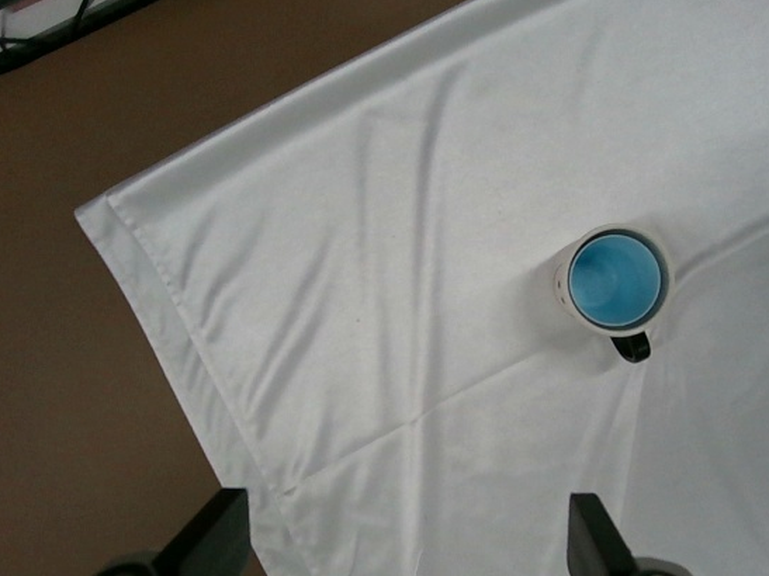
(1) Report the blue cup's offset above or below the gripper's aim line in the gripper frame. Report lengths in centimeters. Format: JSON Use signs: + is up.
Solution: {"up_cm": 6.3}
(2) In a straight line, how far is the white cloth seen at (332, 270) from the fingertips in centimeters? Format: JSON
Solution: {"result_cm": 40.6}
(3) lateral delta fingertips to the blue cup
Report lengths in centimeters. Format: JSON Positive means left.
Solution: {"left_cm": -17.2}
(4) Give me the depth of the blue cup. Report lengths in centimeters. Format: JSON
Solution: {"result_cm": 52.3}
